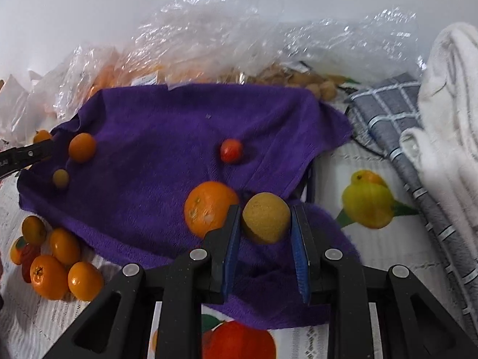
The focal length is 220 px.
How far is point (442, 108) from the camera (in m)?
0.19
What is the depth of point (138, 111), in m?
0.27
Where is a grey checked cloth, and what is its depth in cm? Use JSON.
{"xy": [400, 166], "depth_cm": 17.1}
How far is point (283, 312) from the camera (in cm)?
10.2
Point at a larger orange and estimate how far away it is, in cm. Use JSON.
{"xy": [209, 208], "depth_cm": 13.9}
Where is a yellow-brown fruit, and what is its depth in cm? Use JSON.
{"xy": [267, 217], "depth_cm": 10.8}
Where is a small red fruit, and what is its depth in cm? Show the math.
Location: (231, 150)
Edges: (231, 138), (231, 164)
Size in the image = 164 - 138 = 26 px
Physical size ≈ 2.2 cm
Distance from the camera = focal length · physical size / size in the image = 220 · 2.2 / 26 = 18.6 cm
